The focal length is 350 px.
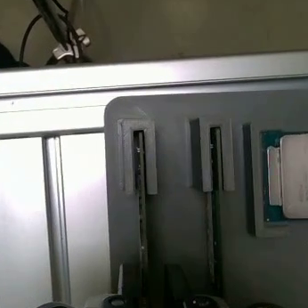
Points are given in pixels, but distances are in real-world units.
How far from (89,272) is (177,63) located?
12.4 centimetres

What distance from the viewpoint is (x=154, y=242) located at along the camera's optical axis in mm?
184

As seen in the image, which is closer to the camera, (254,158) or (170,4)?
(254,158)

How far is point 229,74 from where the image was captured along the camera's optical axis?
0.649 ft

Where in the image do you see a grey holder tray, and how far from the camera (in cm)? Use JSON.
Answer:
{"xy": [285, 283], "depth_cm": 19.2}

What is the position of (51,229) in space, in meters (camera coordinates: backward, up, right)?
(-0.189, -0.041, -0.057)

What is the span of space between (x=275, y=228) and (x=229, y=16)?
1018 millimetres

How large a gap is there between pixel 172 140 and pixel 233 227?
0.06 metres

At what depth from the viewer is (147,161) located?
165 mm

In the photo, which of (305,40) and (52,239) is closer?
(52,239)

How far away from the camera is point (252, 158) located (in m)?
0.18

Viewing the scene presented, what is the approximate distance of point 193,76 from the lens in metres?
0.20

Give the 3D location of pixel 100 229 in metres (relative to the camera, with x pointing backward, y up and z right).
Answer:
(-0.190, -0.041, -0.030)

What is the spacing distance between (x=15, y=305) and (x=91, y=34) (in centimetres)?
95.5

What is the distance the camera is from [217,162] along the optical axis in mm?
166

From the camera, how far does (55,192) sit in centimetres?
19.0

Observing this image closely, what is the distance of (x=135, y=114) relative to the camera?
181 millimetres
